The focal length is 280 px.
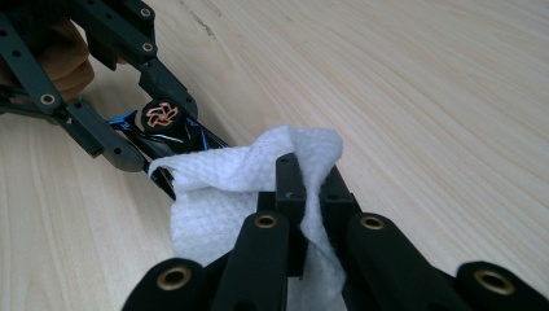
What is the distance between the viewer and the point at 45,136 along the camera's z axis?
0.23 metres

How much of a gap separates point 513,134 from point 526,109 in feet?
0.10

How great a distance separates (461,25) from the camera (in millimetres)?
282

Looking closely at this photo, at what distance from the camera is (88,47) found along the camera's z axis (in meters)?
0.19

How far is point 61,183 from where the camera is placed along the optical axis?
20.2cm

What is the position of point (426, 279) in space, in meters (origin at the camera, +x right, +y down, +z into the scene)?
(0.027, 0.022, 0.050)

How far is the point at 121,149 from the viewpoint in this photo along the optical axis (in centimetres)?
13.4

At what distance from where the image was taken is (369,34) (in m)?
0.28

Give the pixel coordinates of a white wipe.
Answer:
(220, 188)

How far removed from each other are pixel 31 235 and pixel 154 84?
131mm

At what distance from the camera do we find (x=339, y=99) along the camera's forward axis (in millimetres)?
233

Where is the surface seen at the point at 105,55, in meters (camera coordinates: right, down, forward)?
(-0.112, -0.066, 0.185)

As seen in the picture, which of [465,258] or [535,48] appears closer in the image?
[465,258]

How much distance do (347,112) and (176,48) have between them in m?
0.18

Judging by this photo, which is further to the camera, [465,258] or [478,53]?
[478,53]

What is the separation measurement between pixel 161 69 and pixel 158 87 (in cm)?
1.1

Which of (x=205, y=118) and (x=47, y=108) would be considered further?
(x=205, y=118)

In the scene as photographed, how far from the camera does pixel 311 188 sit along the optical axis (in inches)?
3.19
